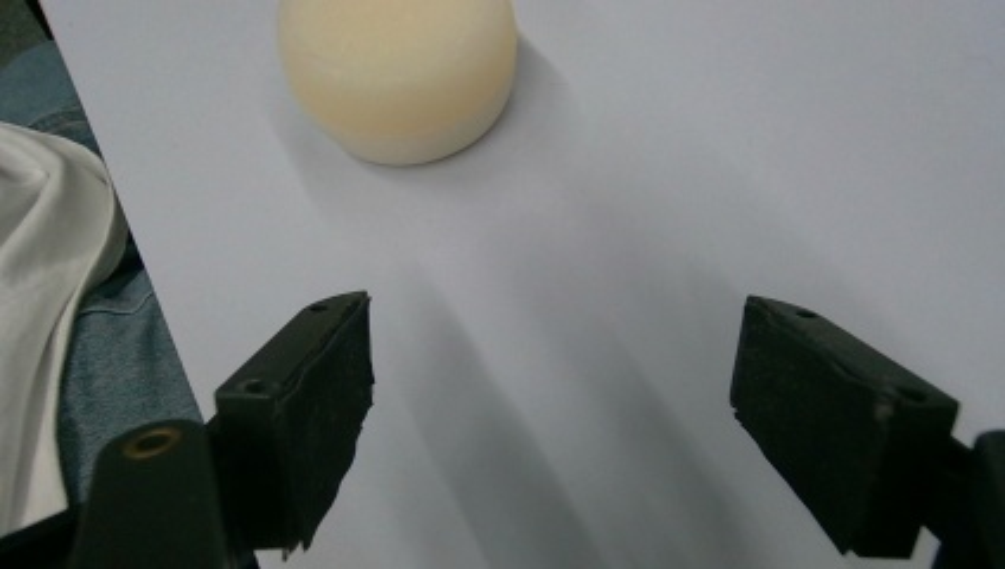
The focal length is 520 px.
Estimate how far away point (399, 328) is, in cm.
13.7
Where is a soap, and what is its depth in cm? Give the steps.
Location: (399, 65)
Opposite edges: (290, 82), (510, 82)
Size in the image = 510 - 290 = 220 px
Real size ≈ 5.9 cm
Depth = focal length × real size / size in the image = 520 × 5.9 / 220 = 13.9 cm
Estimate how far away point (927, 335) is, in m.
0.125
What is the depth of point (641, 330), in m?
0.132
